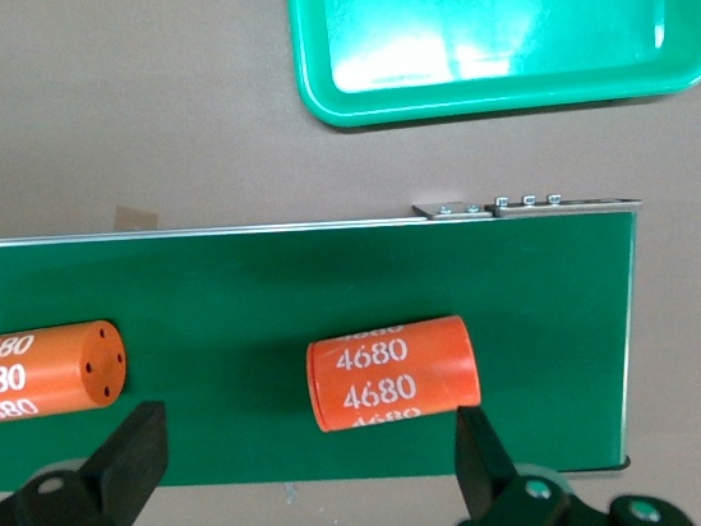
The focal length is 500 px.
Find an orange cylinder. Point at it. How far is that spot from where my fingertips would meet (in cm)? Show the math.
Where the fingertips would meet: pixel (315, 418), depth ≈ 16.4 cm
Orange cylinder: pixel (393, 373), depth ≈ 23.8 cm
Forward = object depth - fingertip depth = 23.8 - 16.4 = 7.4 cm
Right of the fingertips ≈ 3.3 cm
Down from the fingertips ≈ 0.5 cm
Straight-line distance = sqrt(forward^2 + right^2 + down^2) = sqrt(7.4^2 + 3.3^2 + 0.5^2) = 8.1 cm
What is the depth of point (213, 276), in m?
0.267
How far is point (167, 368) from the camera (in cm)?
27.6
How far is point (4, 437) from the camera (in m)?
0.284
